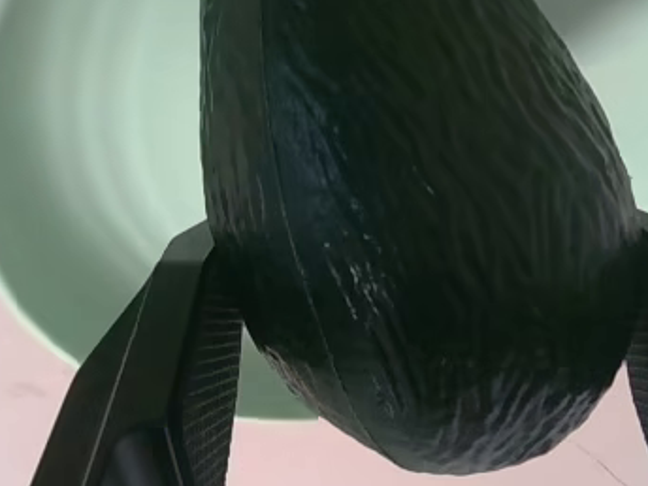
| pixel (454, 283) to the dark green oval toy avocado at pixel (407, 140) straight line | 18 mm |
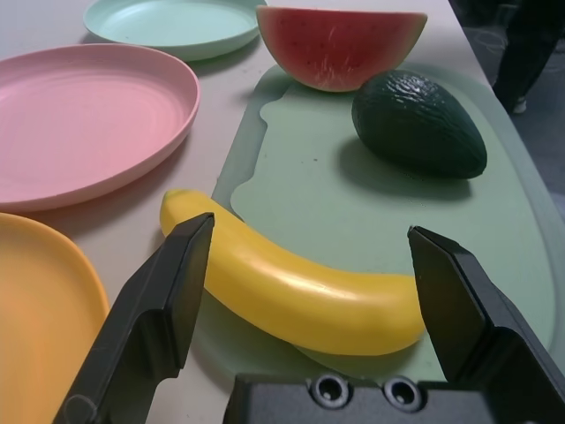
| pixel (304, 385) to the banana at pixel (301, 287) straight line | 87 mm |
